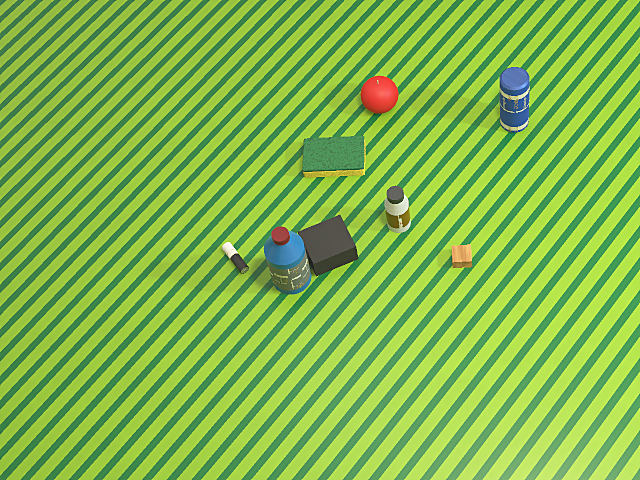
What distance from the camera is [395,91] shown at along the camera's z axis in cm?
251.3

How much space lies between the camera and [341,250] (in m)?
2.348

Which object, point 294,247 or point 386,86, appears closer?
point 294,247

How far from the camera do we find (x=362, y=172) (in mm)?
2470

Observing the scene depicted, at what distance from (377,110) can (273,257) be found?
406 mm

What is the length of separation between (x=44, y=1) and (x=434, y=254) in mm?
1034

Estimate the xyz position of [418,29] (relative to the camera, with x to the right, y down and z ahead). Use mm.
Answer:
(194, -414, 2649)

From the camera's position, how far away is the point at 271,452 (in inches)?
87.00

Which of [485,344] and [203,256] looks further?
[203,256]

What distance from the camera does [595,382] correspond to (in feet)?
7.238

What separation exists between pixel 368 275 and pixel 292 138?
1.114 ft

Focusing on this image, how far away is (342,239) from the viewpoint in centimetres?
235.9

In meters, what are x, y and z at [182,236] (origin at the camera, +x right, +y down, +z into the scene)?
(-0.251, -0.006, 2.457)

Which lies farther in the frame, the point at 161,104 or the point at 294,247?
the point at 161,104

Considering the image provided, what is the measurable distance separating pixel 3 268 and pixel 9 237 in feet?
0.220

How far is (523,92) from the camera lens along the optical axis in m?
2.391

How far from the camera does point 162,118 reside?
260.8 cm
